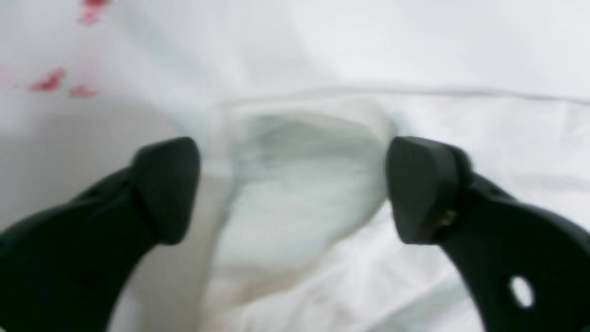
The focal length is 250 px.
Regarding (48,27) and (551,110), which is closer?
(48,27)

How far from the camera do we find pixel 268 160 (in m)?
0.128

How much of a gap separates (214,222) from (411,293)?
119mm

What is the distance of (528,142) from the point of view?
0.470 ft

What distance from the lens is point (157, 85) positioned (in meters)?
0.115

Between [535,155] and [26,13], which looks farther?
[535,155]

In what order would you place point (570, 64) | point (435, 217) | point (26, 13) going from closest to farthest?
point (435, 217) → point (26, 13) → point (570, 64)

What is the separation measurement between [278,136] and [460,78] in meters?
0.104

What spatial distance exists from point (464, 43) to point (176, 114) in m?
0.153

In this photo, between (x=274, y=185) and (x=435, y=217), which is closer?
(x=435, y=217)

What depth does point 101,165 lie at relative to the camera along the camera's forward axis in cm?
11.4

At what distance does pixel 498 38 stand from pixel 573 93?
59mm

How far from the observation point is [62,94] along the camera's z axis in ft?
0.353

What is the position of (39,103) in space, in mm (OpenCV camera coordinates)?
(-113, -28, 106)

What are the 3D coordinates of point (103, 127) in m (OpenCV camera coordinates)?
(-0.089, -0.018, 0.113)

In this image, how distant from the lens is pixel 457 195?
67mm

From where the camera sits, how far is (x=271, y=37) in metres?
0.121

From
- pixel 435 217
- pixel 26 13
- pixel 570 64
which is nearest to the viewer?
pixel 435 217

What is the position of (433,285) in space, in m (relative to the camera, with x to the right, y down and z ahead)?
(0.078, 0.068, 0.146)

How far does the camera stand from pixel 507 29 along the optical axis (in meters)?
0.135

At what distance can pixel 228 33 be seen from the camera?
0.386 ft

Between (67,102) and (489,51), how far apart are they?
21.1 centimetres

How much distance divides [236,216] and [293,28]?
98 mm
